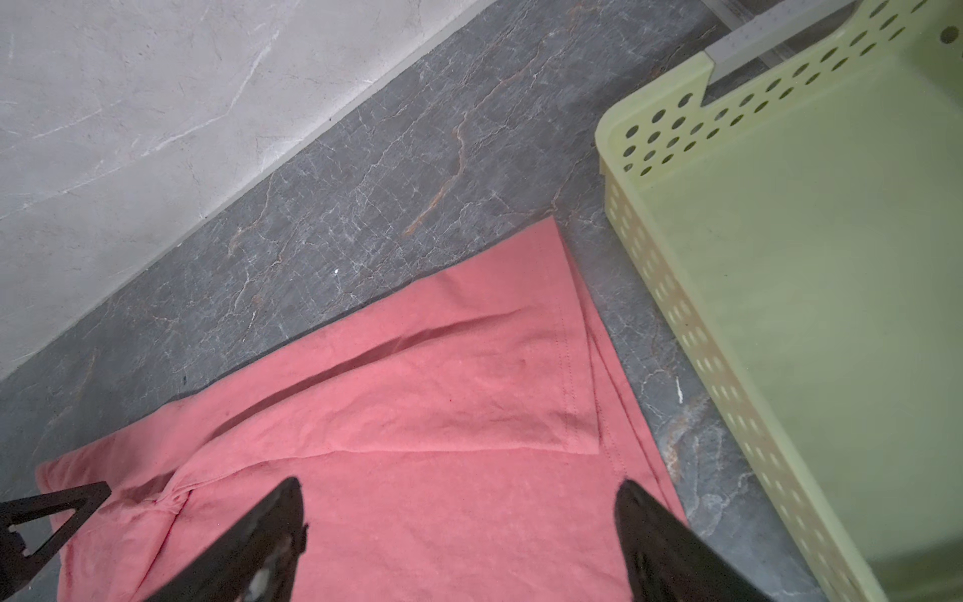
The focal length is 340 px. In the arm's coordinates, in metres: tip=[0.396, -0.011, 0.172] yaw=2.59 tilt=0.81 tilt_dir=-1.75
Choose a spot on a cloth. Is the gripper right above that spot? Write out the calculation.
Cloth: pixel (449, 417)
Spot straight below the gripper: (536, 438)
Error right in the picture ≈ -0.066 m
Error up in the picture ≈ 0.012 m
Picture right, in the arm's axes = (cos(yaw), sin(yaw)) = (cos(2.59), sin(2.59)) = (-0.852, 0.524)
Picture up, in the arm's axes = (-sin(yaw), cos(yaw)) = (-0.524, -0.852)
Move = error right × picture right + error up × picture up = -0.066 × (-0.852, 0.524) + 0.012 × (-0.524, -0.852) = (0.050, -0.045) m
New position = tip + move = (0.396, -0.011) + (0.050, -0.045) = (0.446, -0.056) m
Distance to move = √(0.050² + (-0.045)²) = 0.067 m
Lined up (within 0.02 m)? 0.067 ≥ 0.02, so no
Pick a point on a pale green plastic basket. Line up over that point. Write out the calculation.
Pale green plastic basket: pixel (784, 197)
Spot straight below the gripper: (536, 438)
Error right in the picture ≈ 0.163 m
Error up in the picture ≈ 0.139 m
Picture right, in the arm's axes = (cos(yaw), sin(yaw)) = (cos(2.59), sin(2.59)) = (-0.852, 0.524)
Picture up, in the arm's axes = (-sin(yaw), cos(yaw)) = (-0.524, -0.852)
Move = error right × picture right + error up × picture up = 0.163 × (-0.852, 0.524) + 0.139 × (-0.524, -0.852) = (-0.212, -0.033) m
New position = tip + move = (0.396, -0.011) + (-0.212, -0.033) = (0.184, -0.044) m
Distance to move = √((-0.212)² + (-0.033)²) = 0.215 m
Lined up before the move (within 0.02 m)? 0.215 ≥ 0.02, so no
